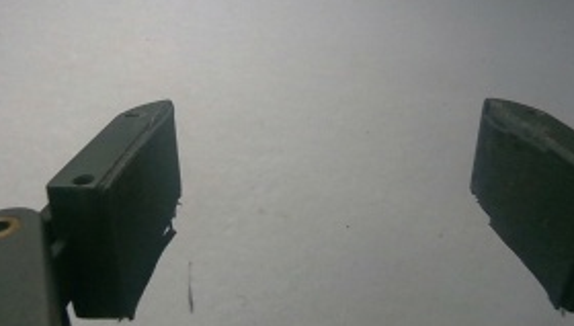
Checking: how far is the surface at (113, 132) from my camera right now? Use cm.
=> 8.6 centimetres.
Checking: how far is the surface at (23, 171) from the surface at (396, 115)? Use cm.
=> 13.7 centimetres.
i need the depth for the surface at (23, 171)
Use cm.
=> 16.4 centimetres.
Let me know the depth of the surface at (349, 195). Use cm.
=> 14.8 centimetres.
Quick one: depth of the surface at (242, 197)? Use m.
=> 0.151 metres.
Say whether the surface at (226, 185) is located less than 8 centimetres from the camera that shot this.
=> No.
